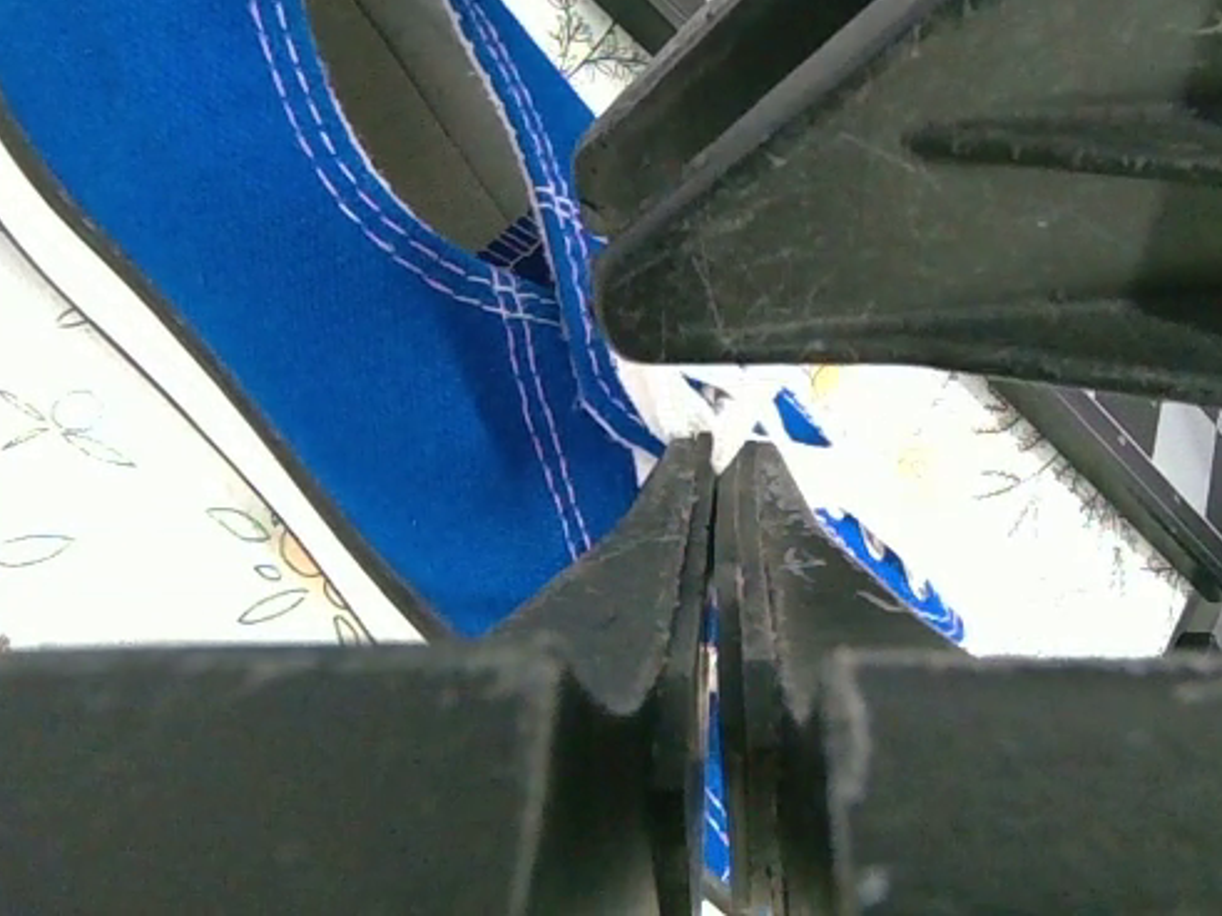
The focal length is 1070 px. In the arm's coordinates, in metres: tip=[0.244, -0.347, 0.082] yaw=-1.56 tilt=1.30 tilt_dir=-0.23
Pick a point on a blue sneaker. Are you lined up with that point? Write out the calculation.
Blue sneaker: at (267, 120)
Spot straight below the gripper: (729, 464)
Error right in the image ~ -0.064 m
Error up in the image ~ 0.036 m
Image right, in the arm's axes = (cos(yaw), sin(yaw)) = (cos(-1.56), sin(-1.56)) = (0.011, -1.000)
Image up, in the arm's axes = (-sin(yaw), cos(yaw)) = (1.000, 0.011)
Move = error right * image right + error up * image up = -0.064 * (0.011, -1.000) + 0.036 * (1.000, 0.011) = (0.035, 0.064) m
Goal = tip + move = (0.244, -0.347) + (0.035, 0.064) = (0.279, -0.283) m
Distance to move = sqrt(0.035**2 + 0.064**2) = 0.073 m
Lined up (within 0.02 m)? 0.073 >= 0.02, so no
